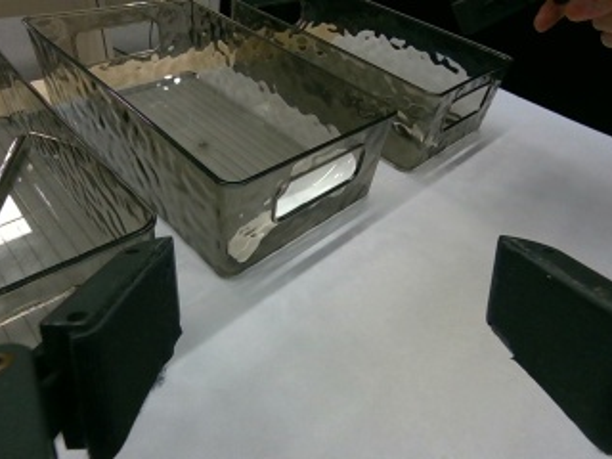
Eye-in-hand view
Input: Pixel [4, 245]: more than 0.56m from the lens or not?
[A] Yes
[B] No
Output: [B] No
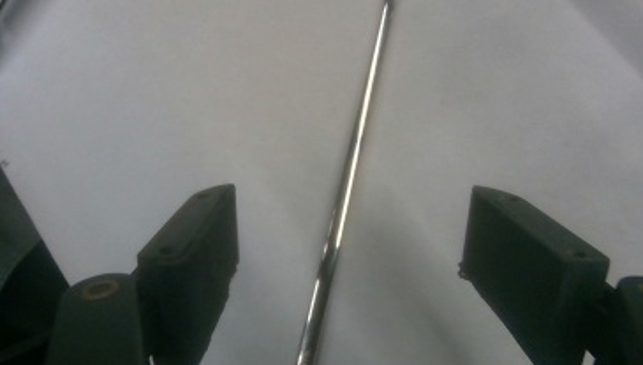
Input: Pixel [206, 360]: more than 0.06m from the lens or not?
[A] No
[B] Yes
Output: [B] Yes
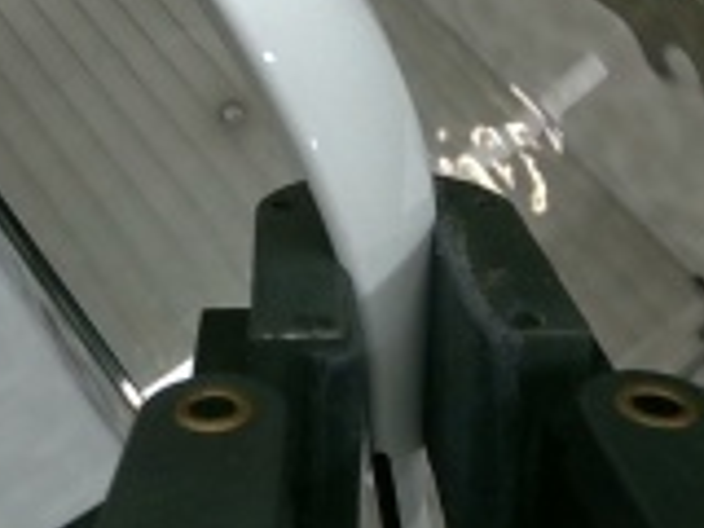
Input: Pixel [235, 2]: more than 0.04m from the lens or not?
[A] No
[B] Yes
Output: [B] Yes
